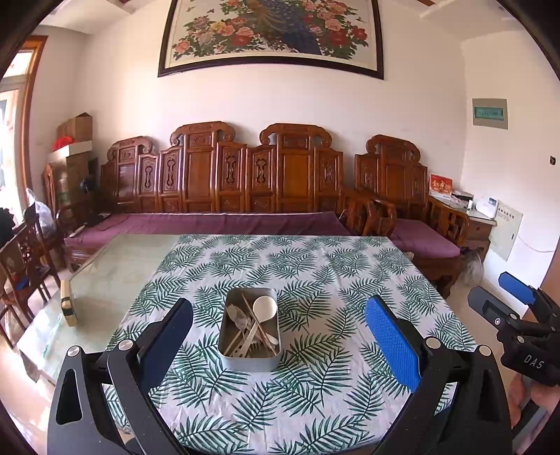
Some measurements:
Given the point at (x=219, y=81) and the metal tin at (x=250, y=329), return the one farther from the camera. point at (x=219, y=81)
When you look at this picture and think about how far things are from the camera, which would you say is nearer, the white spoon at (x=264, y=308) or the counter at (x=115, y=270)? white spoon
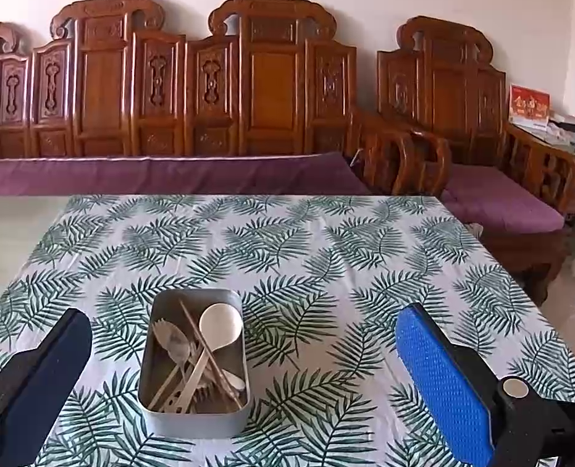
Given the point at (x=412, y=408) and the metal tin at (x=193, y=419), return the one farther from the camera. point at (x=412, y=408)
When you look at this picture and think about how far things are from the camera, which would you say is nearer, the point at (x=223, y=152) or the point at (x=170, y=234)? point at (x=170, y=234)
